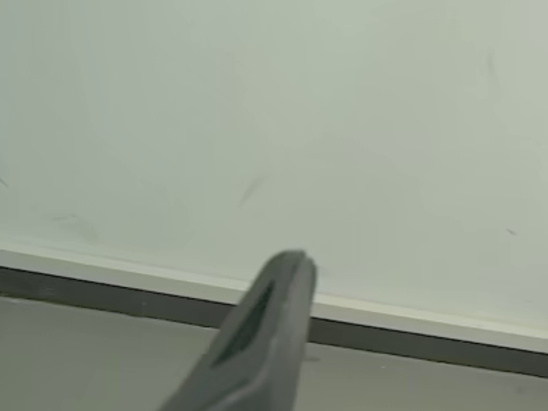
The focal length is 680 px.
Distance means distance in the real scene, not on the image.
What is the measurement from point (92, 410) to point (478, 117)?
1.552 feet

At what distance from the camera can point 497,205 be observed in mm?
688

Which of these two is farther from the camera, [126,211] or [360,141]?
[126,211]

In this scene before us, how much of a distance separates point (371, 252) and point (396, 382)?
159 millimetres

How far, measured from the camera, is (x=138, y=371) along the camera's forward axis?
756 mm

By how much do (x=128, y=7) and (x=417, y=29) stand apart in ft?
0.841

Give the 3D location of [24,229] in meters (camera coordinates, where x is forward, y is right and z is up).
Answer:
(0.789, -0.255, -0.025)

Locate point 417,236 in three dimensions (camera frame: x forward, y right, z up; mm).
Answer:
(721, 154, -33)

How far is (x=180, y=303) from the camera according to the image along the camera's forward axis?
804 mm

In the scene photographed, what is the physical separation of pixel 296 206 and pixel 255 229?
0.173 feet

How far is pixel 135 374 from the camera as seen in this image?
75.3 cm

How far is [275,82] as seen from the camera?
0.658 meters

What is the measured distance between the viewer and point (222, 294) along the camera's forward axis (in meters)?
0.785

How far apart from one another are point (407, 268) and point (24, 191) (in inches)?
15.91

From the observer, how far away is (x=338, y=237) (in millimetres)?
737

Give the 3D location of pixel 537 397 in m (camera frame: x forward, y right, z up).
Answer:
(0.767, 0.312, -0.232)

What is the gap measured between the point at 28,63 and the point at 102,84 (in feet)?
0.220

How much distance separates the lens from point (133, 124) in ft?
2.315

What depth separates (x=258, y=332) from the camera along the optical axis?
9.6cm
